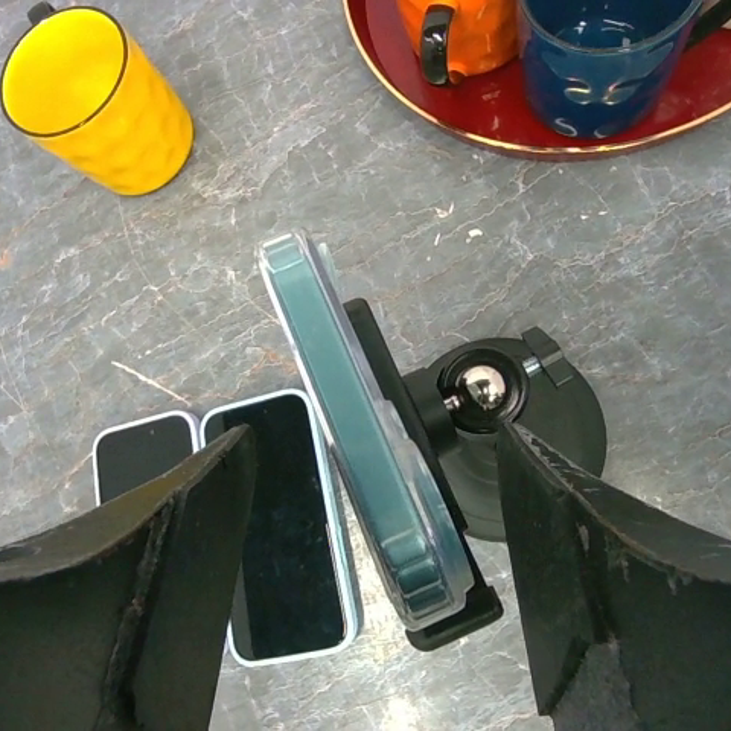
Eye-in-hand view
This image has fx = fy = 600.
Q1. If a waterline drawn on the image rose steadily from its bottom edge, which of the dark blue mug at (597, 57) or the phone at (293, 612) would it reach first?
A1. the phone

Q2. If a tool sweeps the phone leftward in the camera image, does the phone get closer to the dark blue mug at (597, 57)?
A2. no

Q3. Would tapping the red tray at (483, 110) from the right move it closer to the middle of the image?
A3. yes

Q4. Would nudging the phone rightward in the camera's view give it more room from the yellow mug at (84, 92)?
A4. yes

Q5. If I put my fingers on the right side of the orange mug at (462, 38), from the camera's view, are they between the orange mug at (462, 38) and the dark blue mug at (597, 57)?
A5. yes

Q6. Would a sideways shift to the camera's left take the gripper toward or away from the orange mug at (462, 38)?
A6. away from

